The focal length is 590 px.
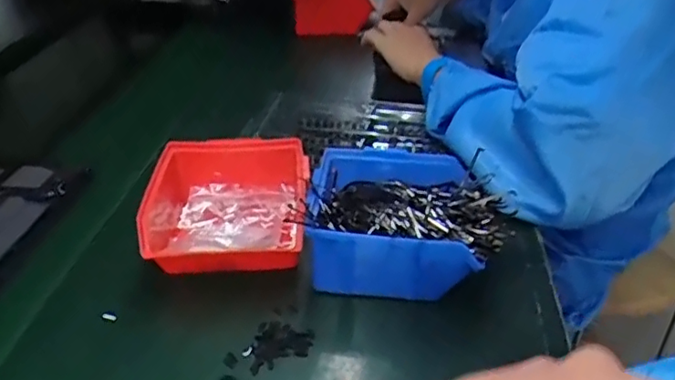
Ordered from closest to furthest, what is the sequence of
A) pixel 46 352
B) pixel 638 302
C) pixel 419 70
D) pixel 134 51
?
pixel 46 352 → pixel 419 70 → pixel 638 302 → pixel 134 51

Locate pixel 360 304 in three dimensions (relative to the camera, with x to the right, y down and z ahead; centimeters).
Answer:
(1.8, 8.9, 45.7)

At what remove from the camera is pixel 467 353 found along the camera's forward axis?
0.451m

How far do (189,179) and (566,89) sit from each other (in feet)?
1.136

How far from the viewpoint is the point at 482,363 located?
0.450 metres

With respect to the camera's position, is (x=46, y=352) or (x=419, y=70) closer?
(x=46, y=352)

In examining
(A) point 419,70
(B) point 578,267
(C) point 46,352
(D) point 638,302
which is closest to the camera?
(C) point 46,352

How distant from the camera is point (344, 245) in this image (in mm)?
427

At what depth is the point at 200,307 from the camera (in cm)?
44.8

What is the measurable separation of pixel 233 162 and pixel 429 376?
0.255 m

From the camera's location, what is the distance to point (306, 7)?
1.391 meters

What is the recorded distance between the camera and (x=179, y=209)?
0.554 m

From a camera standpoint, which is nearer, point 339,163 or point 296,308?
point 296,308

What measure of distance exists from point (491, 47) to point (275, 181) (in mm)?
423

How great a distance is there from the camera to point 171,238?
0.506 metres

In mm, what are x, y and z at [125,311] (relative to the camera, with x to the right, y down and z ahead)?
(-161, 92, 447)

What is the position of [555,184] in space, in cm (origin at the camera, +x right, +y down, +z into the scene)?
(19.4, -0.4, 52.1)

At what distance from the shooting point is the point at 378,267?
432 mm

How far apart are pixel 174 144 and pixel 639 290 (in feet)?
2.306

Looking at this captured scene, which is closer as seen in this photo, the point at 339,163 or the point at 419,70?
the point at 339,163

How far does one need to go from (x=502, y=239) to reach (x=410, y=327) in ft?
0.318

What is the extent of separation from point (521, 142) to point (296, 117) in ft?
0.920

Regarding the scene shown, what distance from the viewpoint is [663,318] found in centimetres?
88.9
